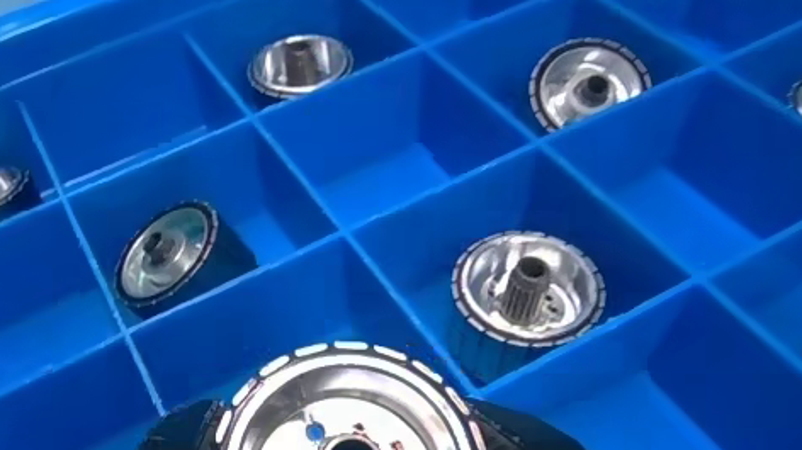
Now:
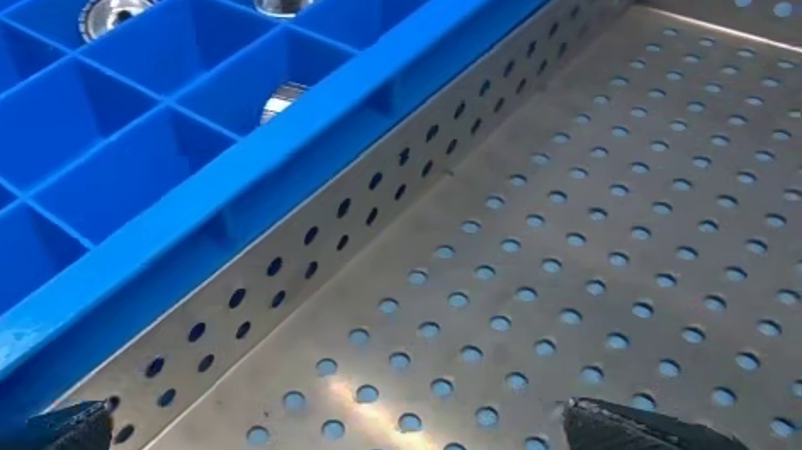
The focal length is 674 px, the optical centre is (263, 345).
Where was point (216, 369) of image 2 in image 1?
out of view
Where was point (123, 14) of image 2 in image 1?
[595, 81]
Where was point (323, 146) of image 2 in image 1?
out of view
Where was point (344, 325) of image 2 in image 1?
out of view
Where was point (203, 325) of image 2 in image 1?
out of view
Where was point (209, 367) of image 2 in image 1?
out of view
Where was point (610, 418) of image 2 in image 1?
on the gripper
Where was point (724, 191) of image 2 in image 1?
out of view
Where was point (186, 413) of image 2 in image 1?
out of view
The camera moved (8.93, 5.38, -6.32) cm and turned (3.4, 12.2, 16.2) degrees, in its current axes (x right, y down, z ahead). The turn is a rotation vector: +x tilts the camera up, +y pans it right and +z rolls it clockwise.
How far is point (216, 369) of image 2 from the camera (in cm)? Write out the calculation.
Match in image 1: out of view, so can't triangulate
Estimated depth ≈ 21.7 cm
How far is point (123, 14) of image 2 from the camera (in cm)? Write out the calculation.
Match in image 1: (595, 81)
Lens distortion: small
Without the rotation = (595, 81) rotated by (-3.4, -12.2, -16.2) degrees = (356, 86)
Shift in x = 356 − 123 = 233 px
Pixels from centre = 356 − 263 = 93 px
Depth = (focal length × move right − pixels from centre × move ahead) ÷ shift = (674 × 8.93 − 93 × (-6.32)) ÷ 233 = (6018.82 − (-587.76)) ÷ 233 = 6606.58 ÷ 233 = 28.4 cm
